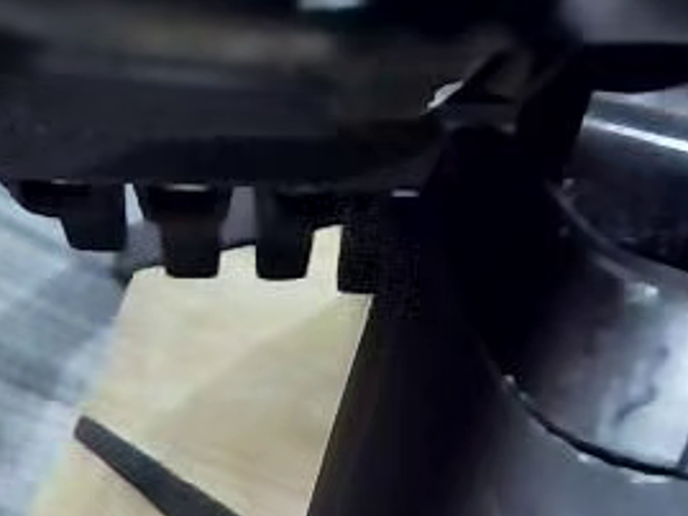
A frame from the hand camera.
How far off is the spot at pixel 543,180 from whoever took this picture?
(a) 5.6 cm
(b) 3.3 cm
a

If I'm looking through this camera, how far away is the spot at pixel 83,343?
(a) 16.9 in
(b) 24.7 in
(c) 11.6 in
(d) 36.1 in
b

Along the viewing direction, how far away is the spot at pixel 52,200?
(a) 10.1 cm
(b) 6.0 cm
a

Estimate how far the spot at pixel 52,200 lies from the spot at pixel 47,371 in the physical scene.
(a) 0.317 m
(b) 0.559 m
b

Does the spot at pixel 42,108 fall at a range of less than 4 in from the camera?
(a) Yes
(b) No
a

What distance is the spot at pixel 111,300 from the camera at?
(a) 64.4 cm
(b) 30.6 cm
a

